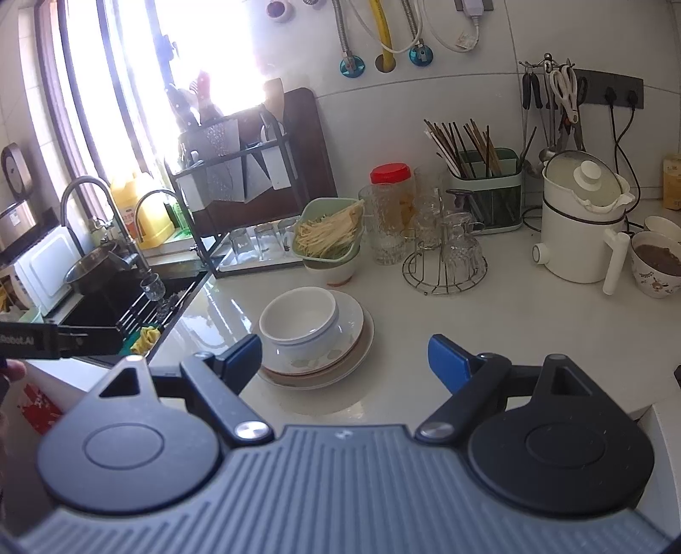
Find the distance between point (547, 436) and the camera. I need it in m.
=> Roughly 0.046 m.
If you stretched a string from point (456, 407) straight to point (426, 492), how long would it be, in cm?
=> Roughly 2.7 cm.
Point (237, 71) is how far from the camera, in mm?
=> Roughly 653 mm.
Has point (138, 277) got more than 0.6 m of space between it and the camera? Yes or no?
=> Yes.
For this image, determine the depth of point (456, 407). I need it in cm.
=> Roughly 6.3 cm.
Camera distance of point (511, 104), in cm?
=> Roughly 59.4 cm.
